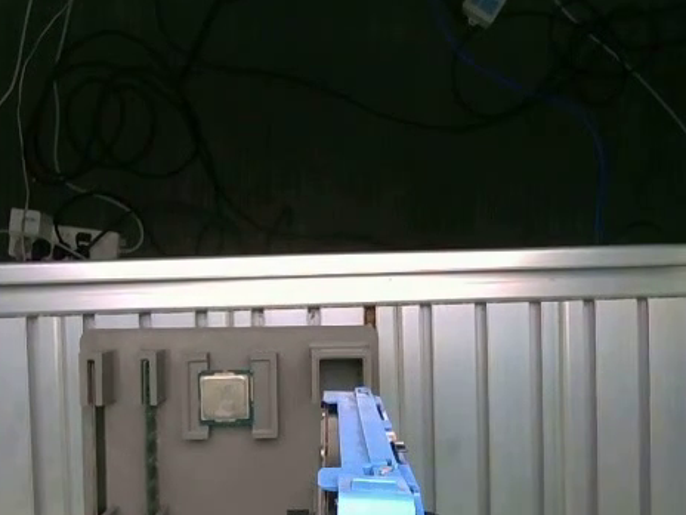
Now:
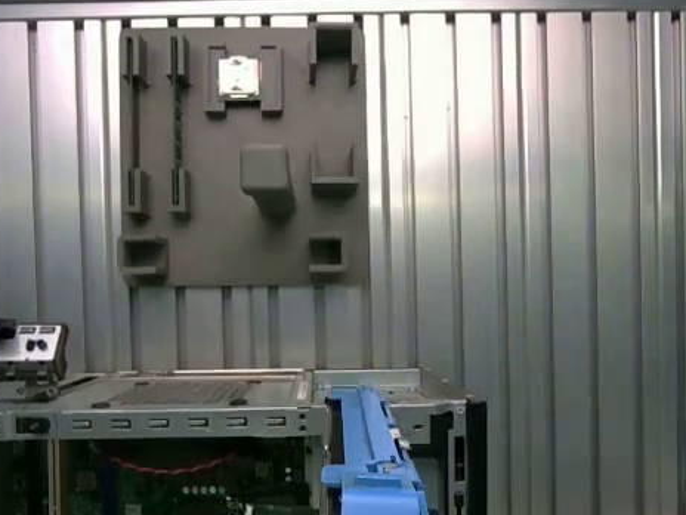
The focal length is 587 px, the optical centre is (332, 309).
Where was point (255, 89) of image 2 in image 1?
[244, 411]
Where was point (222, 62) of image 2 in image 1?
[204, 380]
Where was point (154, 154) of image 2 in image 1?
[124, 485]
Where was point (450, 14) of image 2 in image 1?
[480, 303]
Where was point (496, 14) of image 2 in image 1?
[535, 302]
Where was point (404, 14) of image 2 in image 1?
[425, 304]
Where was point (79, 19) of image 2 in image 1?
[31, 316]
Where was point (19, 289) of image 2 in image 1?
out of view
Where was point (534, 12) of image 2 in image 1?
[580, 299]
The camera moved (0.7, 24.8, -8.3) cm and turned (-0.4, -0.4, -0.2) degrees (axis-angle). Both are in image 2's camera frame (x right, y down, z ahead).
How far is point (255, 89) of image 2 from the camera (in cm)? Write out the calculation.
Match in image 1: (244, 411)
Lens distortion: small
Corrected for the turn = (244, 411) rotated by (0.4, 0.4, 0.2) degrees = (248, 406)
Parallax in y = 406 − 89 = 317 px
Pixels from centre = 406 − 309 = 97 px
Depth = (focal length × move down − pixels from centre × move ahead) / parallax = (587 × 24.8 − 97 × (-8.3)) / 317 = (14557.6 − (-805.1)) / 317 = 15362.7 / 317 = 48.5 cm
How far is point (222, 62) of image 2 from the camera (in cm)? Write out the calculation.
Match in image 1: (204, 380)
Lens distortion: small
Corrected for the turn = (204, 380) rotated by (0.4, 0.4, 0.2) degrees = (208, 375)
Parallax in y = 375 − 62 = 313 px
Pixels from centre = 375 − 309 = 66 px
Depth = (focal length × move down − pixels from centre × move ahead) / parallax = (587 × 24.8 − 66 × (-8.3)) / 313 = (14557.6 − (-547.8)) / 313 = 15105.4 / 313 = 48.3 cm
